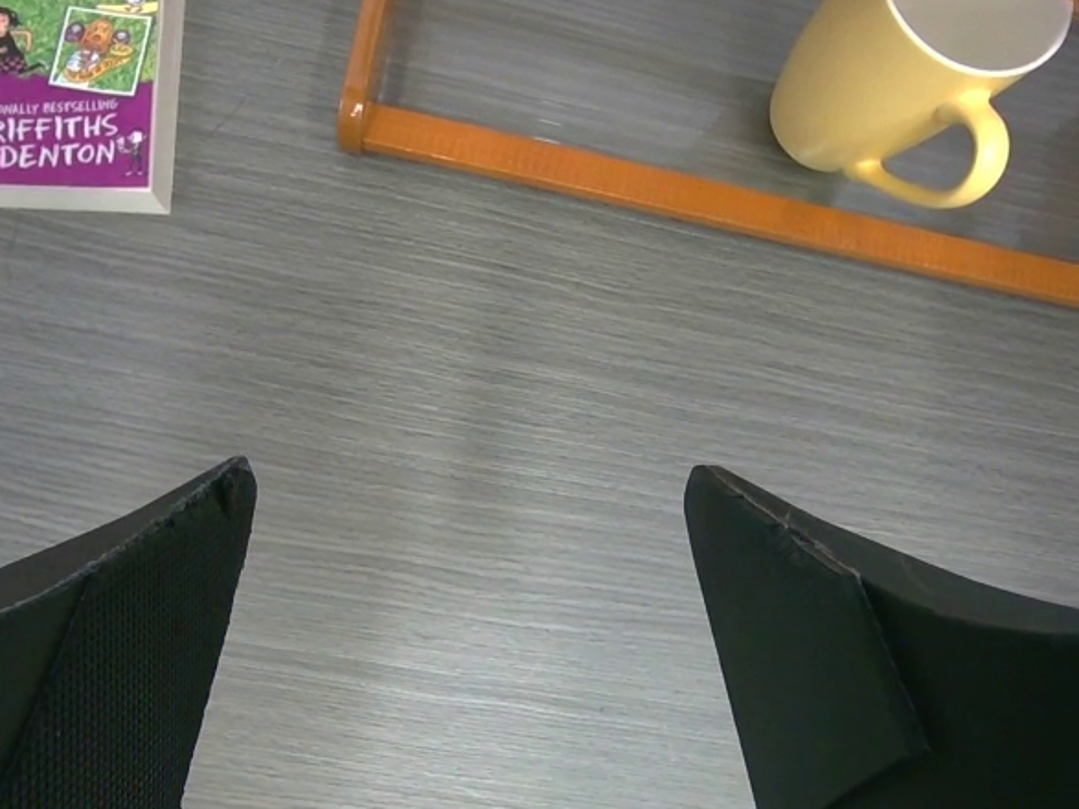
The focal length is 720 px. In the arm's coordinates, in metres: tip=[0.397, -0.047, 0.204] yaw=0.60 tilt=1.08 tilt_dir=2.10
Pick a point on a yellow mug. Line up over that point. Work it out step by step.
Yellow mug: pixel (905, 72)
Spot straight below the gripper: (430, 506)
Gap right in the picture ≈ 0.172 m
Gap up in the picture ≈ 0.157 m
Picture right, in the arm's axes = (cos(yaw), sin(yaw)) = (cos(0.60), sin(0.60)) = (0.825, 0.565)
Picture up, in the arm's axes = (-sin(yaw), cos(yaw)) = (-0.565, 0.825)
Move = gap right × picture right + gap up × picture up = 0.172 × (0.825, 0.565) + 0.157 × (-0.565, 0.825) = (0.053, 0.227) m
Goal = tip + move = (0.397, -0.047) + (0.053, 0.227) = (0.450, 0.180) m
Distance to move = √(0.053² + 0.227²) = 0.233 m
Lined up before moving (within 0.02 m)? 0.233 ≥ 0.02, so no
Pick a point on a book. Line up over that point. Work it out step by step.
Book: pixel (32, 63)
Spot straight below the gripper: (430, 506)
Gap right in the picture ≈ -0.178 m
Gap up in the picture ≈ 0.191 m
Picture right, in the arm's axes = (cos(yaw), sin(yaw)) = (cos(0.60), sin(0.60)) = (0.825, 0.565)
Picture up, in the arm's axes = (-sin(yaw), cos(yaw)) = (-0.565, 0.825)
Move = gap right × picture right + gap up × picture up = -0.178 × (0.825, 0.565) + 0.191 × (-0.565, 0.825) = (-0.255, 0.057) m
Goal = tip + move = (0.397, -0.047) + (-0.255, 0.057) = (0.142, 0.010) m
Distance to move = √((-0.255)² + 0.057²) = 0.261 m
Lined up before moving (within 0.02 m)? 0.261 ≥ 0.02, so no
